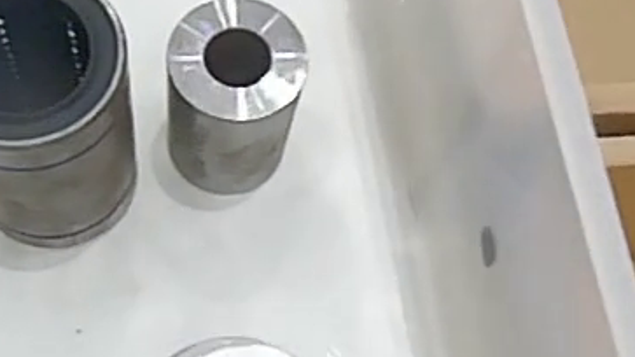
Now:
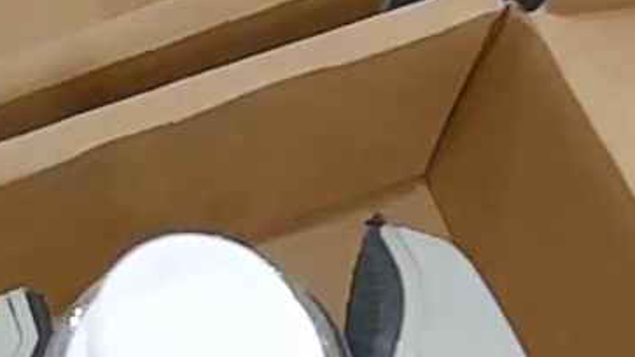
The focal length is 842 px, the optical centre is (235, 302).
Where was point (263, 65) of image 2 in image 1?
out of view
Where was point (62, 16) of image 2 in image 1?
out of view
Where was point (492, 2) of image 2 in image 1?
out of view
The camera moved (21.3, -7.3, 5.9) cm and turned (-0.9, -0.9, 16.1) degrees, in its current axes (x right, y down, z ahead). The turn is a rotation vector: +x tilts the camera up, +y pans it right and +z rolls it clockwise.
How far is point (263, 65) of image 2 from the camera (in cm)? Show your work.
Same point in image 1: out of view, so can't triangulate
Depth by eye ≈ 14.4 cm
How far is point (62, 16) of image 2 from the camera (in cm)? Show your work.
Same point in image 1: out of view, so can't triangulate
Depth by eye ≈ 22.5 cm
